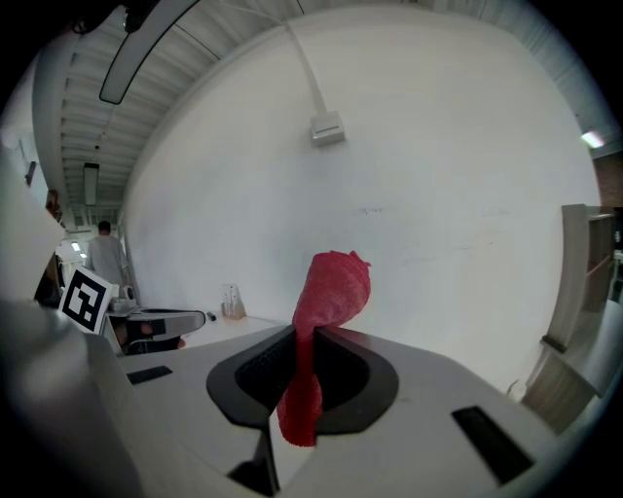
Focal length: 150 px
Is the surface at [271, 199] nearer the camera than the cloth is? Write 1 for yes and 0 for no.
0
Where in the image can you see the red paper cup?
I don't see a red paper cup.
